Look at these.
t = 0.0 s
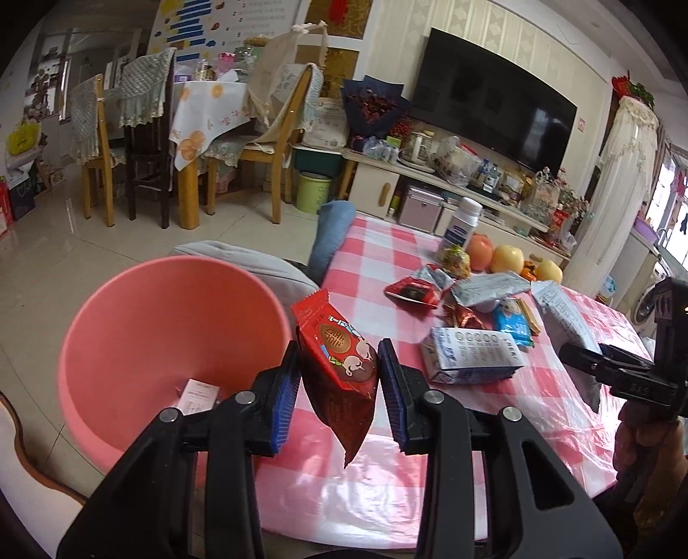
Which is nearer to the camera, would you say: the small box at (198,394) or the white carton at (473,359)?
The white carton.
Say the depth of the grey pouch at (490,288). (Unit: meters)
About 0.343 metres.
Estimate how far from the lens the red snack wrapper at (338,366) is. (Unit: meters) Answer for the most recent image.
About 0.101 metres.
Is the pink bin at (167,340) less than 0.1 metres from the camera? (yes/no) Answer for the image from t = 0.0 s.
No.
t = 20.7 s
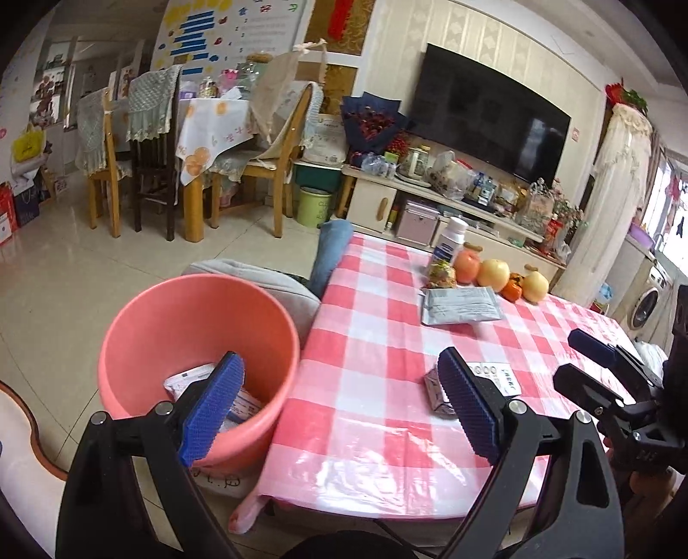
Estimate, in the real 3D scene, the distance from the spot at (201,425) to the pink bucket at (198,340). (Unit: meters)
About 0.314 metres.
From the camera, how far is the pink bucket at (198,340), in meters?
About 0.336 metres.
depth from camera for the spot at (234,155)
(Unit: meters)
About 1.260 metres.
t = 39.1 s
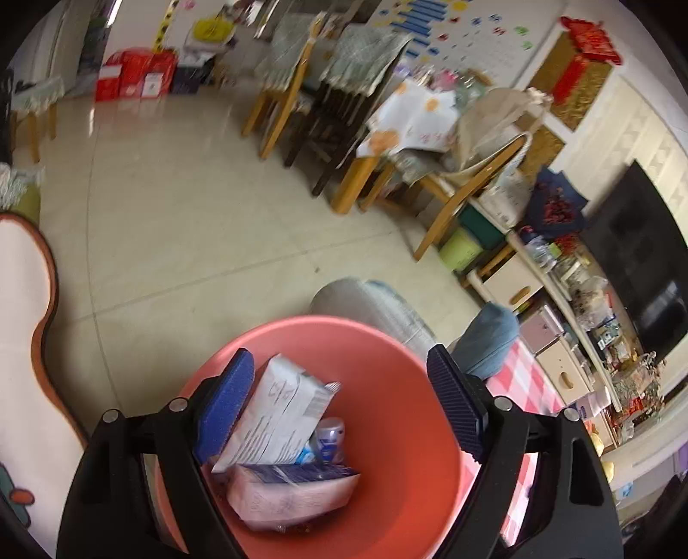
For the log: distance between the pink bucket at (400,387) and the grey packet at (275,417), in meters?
About 0.118 metres.
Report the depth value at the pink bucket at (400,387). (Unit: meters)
About 0.221 metres.
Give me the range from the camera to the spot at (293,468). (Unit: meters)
About 0.215 metres.
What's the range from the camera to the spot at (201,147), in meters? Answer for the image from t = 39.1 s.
About 1.245 metres.
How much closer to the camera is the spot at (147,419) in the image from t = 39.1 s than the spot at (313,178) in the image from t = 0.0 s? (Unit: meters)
1.454 metres.
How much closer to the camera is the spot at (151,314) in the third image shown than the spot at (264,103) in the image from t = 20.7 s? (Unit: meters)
0.406 metres.
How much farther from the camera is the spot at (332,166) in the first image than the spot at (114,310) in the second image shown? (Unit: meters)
0.697 metres.
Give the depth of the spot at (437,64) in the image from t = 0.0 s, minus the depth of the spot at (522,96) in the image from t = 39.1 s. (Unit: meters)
0.487 metres.
